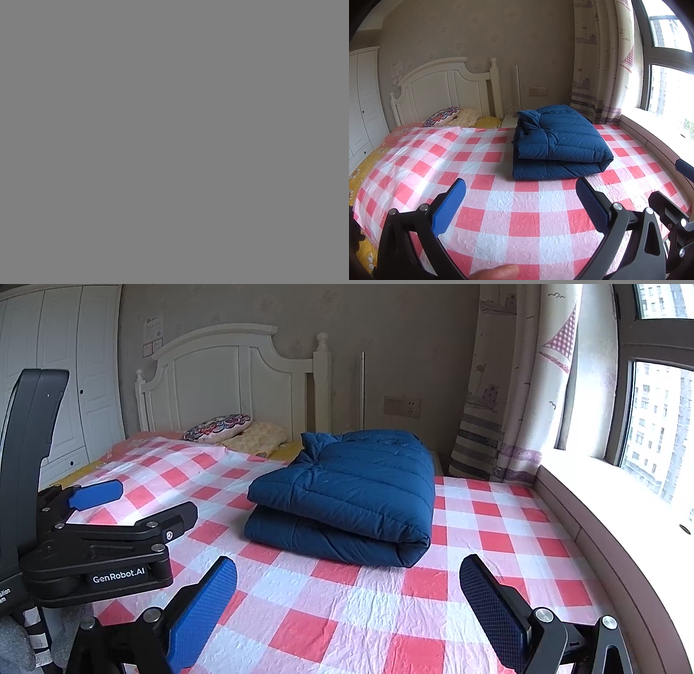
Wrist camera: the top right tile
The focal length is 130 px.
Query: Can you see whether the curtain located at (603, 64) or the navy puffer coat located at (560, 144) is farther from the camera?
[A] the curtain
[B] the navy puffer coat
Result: A
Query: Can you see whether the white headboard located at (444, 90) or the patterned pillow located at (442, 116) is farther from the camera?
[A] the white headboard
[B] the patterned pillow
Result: A
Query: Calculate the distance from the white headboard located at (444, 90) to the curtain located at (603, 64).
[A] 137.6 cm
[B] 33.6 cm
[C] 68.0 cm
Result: A
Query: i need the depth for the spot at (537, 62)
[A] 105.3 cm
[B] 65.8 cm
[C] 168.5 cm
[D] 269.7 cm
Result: A
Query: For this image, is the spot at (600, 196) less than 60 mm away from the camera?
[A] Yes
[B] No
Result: B
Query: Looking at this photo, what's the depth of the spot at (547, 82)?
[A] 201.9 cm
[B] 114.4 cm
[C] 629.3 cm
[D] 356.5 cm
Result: B
